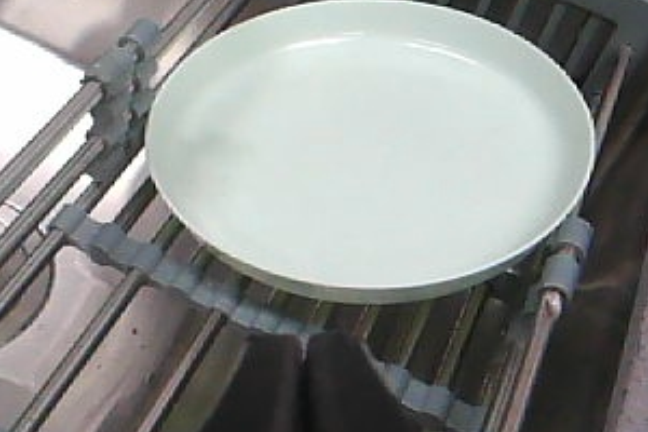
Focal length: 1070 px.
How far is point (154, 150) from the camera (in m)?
0.423
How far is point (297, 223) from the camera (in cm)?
42.1
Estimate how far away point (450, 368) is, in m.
0.408
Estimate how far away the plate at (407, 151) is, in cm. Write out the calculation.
Real size ≈ 17.5 cm
Opposite edges: (147, 151), (592, 151)
Apparent size = 592 − 147 = 445 px
Distance = focal length × real size ÷ apparent size = 1070 × 17.5 ÷ 445 = 42.1 cm
